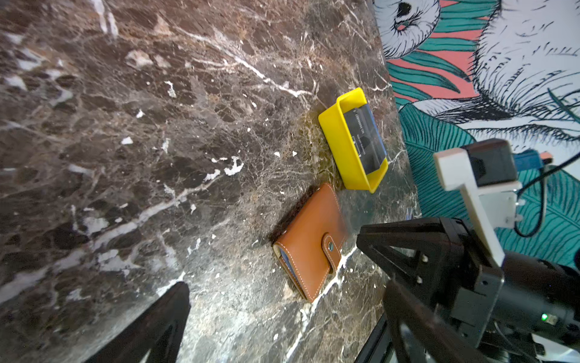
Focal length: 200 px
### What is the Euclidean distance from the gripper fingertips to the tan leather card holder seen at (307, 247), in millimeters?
118 millimeters

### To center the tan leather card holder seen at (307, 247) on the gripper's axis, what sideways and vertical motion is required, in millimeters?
Right by 25 millimeters and down by 67 millimeters

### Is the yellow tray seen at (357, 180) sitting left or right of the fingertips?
Right

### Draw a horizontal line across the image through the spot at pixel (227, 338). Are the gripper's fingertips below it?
No

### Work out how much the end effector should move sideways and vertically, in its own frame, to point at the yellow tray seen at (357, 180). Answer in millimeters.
Right by 107 millimeters and down by 48 millimeters

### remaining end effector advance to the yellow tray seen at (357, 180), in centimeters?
19.0 centimeters

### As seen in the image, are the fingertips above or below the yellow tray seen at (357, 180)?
Below

